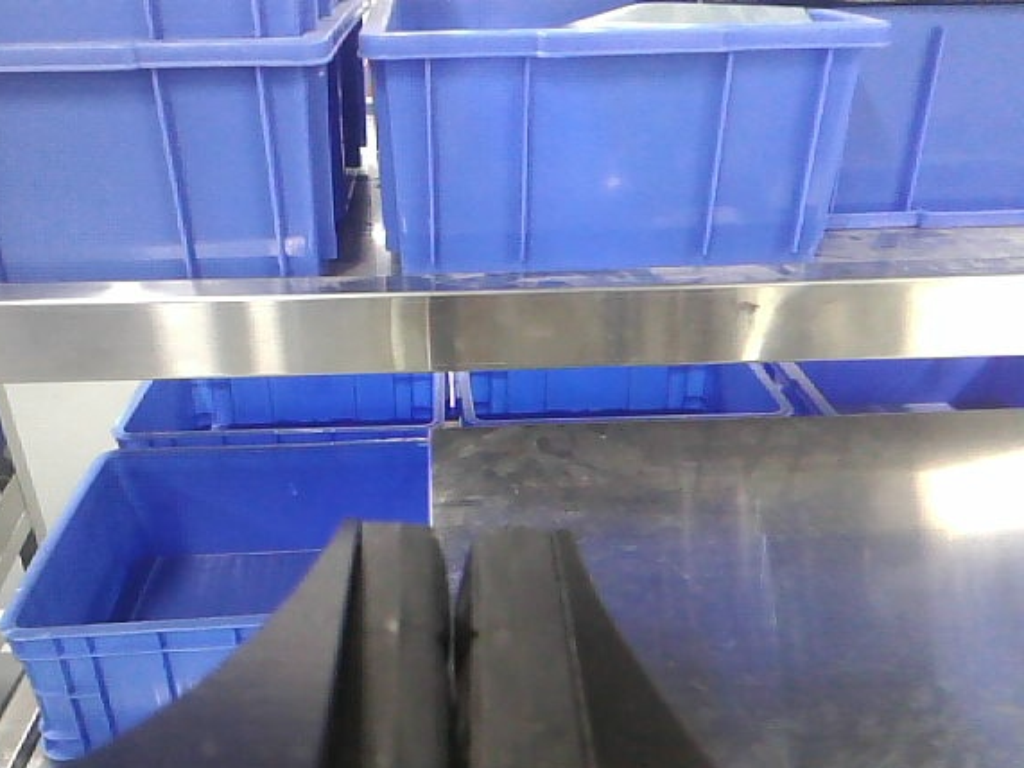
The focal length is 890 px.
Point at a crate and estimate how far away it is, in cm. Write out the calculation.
Position in the image: (547, 144)
Edges: (379, 136), (843, 136)
Apparent size = 843 − 379 = 464 px
Real size ≈ 32.0 cm
Distance = focal length × real size / apparent size = 890 × 32.0 / 464 = 61.4 cm
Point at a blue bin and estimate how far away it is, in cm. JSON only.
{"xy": [237, 411], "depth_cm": 143.4}
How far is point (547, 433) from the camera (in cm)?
62.8
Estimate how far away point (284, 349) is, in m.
0.612
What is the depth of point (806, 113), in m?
0.609
